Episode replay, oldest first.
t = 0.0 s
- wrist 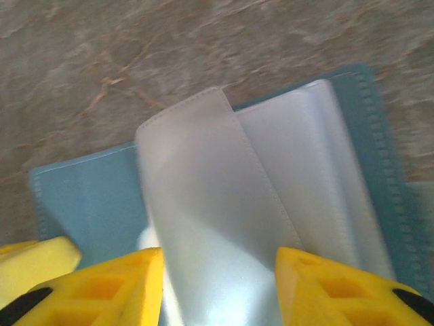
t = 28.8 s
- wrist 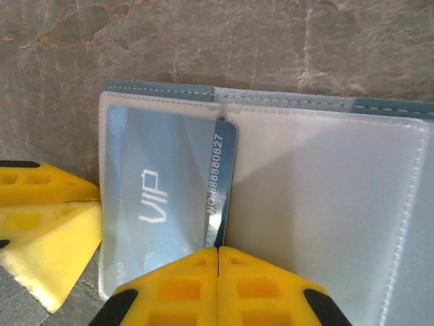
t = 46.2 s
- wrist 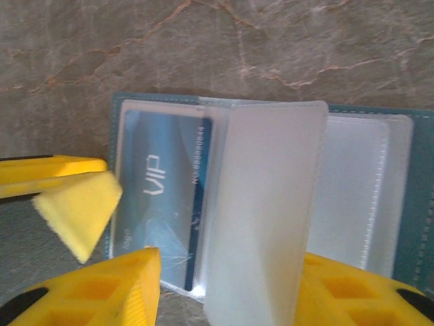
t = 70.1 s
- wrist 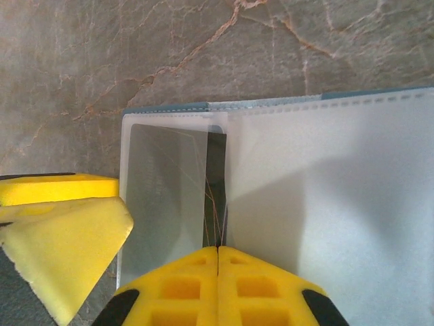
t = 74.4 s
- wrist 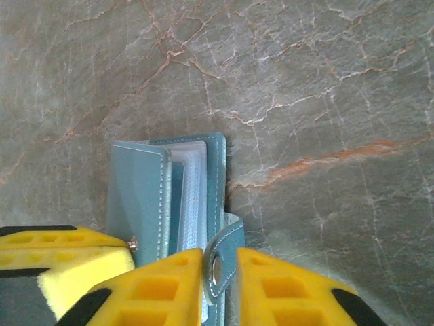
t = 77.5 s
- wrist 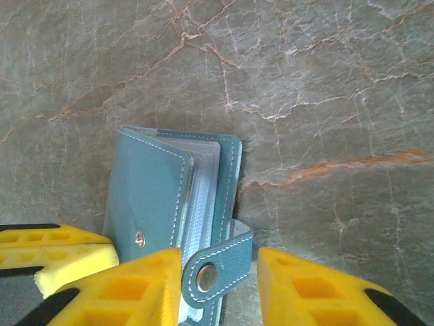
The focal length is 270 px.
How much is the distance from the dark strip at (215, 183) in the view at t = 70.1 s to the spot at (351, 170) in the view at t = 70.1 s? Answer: ~4.6 cm
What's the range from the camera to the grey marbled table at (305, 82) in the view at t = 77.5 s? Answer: ~12.0 cm
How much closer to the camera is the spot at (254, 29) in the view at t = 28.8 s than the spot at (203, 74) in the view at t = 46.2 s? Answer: 4.9 cm
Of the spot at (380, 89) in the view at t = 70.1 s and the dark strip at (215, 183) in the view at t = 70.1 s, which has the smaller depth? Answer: the spot at (380, 89) in the view at t = 70.1 s
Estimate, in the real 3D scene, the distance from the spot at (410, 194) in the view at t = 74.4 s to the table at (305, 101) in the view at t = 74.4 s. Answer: ~5.5 cm
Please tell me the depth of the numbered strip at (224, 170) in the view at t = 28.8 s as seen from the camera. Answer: ~8.5 cm
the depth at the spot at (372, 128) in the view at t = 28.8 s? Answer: ~6.9 cm
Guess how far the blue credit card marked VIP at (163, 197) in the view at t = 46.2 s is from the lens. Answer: ~13.4 cm
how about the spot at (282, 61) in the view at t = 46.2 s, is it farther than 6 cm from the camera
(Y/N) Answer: Y
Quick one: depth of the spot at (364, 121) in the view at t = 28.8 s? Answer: ~7.0 cm
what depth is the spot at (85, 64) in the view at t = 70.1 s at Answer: ~18.0 cm
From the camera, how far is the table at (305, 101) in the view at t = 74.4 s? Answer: ~11.9 cm
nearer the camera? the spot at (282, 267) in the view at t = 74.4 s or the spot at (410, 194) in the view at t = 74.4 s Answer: the spot at (282, 267) in the view at t = 74.4 s
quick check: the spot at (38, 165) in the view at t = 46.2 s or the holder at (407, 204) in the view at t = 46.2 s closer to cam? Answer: the holder at (407, 204) in the view at t = 46.2 s
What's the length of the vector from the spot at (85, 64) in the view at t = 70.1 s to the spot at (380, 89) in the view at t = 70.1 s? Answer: ~18.0 cm
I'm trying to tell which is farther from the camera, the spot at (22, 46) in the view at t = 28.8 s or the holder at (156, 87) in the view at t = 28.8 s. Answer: the spot at (22, 46) in the view at t = 28.8 s
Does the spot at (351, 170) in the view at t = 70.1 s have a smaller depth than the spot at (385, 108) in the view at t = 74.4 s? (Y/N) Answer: Y
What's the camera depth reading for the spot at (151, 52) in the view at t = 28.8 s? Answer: ~10.9 cm
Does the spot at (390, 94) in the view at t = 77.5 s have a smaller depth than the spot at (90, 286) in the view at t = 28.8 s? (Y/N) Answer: Y
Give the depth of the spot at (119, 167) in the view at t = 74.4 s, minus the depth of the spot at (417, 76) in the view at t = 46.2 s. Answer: 5.2 cm
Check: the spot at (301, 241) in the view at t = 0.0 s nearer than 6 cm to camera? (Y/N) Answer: N
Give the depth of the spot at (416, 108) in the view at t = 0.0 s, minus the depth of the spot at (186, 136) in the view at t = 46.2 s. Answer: -4.0 cm
